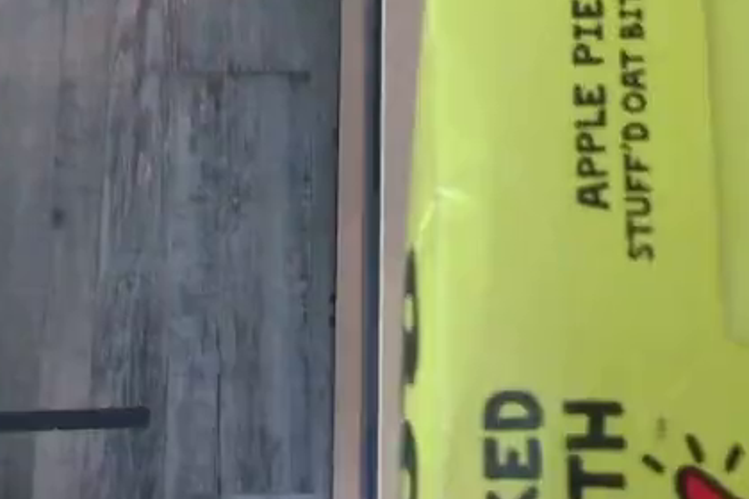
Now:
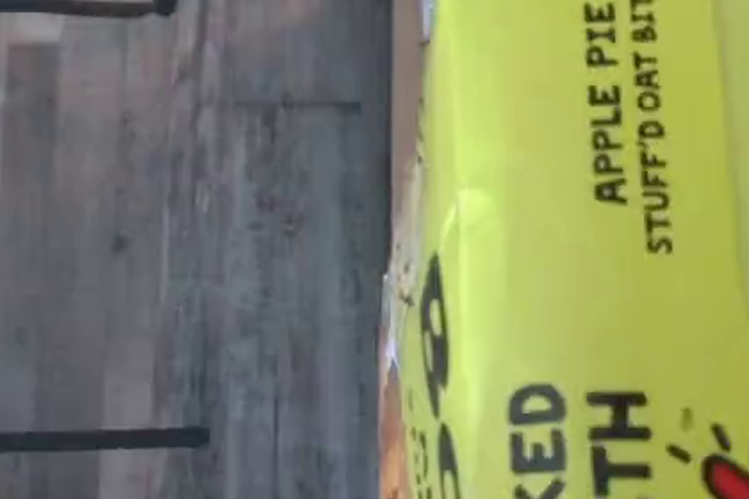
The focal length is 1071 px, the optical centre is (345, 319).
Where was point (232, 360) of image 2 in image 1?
[174, 338]
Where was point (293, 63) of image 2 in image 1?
[240, 31]
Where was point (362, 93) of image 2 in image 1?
[312, 62]
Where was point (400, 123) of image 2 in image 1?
[347, 94]
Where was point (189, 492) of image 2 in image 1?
[128, 474]
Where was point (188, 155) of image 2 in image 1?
[129, 126]
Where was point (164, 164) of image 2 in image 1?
[105, 135]
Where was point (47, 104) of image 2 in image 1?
out of view
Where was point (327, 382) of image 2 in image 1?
[272, 360]
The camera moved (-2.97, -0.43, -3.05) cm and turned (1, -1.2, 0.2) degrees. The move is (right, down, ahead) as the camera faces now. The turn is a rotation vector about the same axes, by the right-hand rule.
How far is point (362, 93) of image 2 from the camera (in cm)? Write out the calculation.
In image 1: (312, 62)
Lens distortion: small
Corrected for the turn = (312, 62) rotated by (-1, 1.2, -0.2) degrees = (334, 82)
Disparity in x = 334 − 362 = -28 px
Pixels from centre = 334 − 345 = -11 px
Depth = (focal length × move right − pixels from centre × move ahead) ÷ disparity = (1071 × (-2.97) − (-11) × (-3.05)) ÷ (-28) = (-3180.87 − 33.55) ÷ (-28) = -3214.42 ÷ (-28) = 114.8 cm
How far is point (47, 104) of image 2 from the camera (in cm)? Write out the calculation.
In image 1: out of view, so can't triangulate
Depth ≈ 113.4 cm
